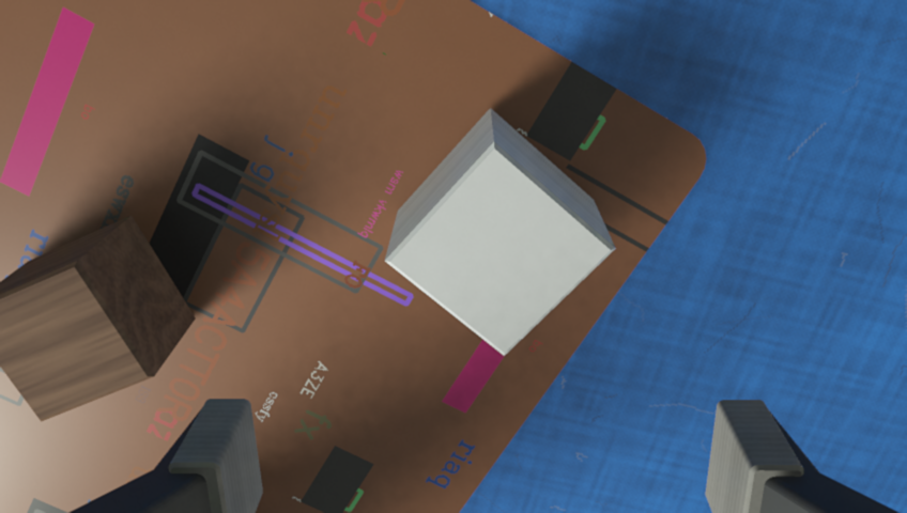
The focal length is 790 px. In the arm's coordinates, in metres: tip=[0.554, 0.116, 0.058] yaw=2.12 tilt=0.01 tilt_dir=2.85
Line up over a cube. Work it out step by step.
Cube: at (497, 234)
Where the gripper would land: (477, 239)
Error right in the picture ≈ 0.005 m
Error up in the picture ≈ 0.001 m
Picture right, in the arm's axes = (cos(yaw), sin(yaw)) = (cos(2.12), sin(2.12)) = (-0.522, 0.853)
Picture up, in the arm's axes = (-sin(yaw), cos(yaw)) = (-0.853, -0.522)
Move = error right × picture right + error up × picture up = 0.005 × (-0.522, 0.853) + 0.001 × (-0.853, -0.522) = (-0.003, 0.004) m
New position = tip + move = (0.554, 0.116) + (-0.003, 0.004) = (0.551, 0.120) m
Length of the move = √((-0.003)² + 0.004²) = 0.005 m
Lined up to begin with (within 0.02 m)? 0.005 < 0.02, so yes
